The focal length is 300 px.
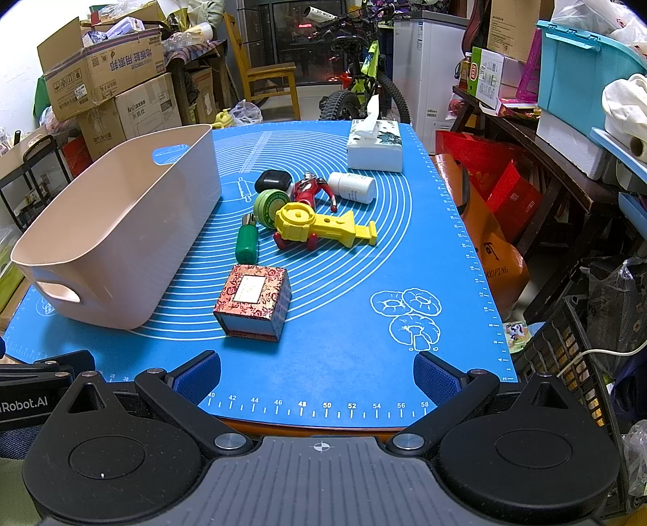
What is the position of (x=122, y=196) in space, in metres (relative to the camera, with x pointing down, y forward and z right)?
(-0.152, 0.423, -0.346)

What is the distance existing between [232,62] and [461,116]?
1610 millimetres

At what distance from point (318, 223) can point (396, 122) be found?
0.336m

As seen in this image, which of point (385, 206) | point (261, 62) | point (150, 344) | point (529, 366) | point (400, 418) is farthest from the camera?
point (261, 62)

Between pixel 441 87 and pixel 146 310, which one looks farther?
pixel 441 87

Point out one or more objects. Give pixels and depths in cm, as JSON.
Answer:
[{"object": "tissue box", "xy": [375, 146], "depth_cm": 44.5}]

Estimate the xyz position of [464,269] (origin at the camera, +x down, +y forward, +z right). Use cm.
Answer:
(-1.7, 32.2, 16.3)

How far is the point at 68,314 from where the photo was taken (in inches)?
10.76

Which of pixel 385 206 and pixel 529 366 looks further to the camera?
pixel 529 366

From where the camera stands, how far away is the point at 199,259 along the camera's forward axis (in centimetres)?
35.3

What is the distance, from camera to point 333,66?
261.6 cm

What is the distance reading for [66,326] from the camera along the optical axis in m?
0.287

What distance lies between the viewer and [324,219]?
1.129 feet

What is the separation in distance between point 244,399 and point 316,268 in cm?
16.2

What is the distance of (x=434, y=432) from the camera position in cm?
6.1

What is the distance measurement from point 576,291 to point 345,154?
69.0 cm

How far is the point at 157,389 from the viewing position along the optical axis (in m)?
0.075

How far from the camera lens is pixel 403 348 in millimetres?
261
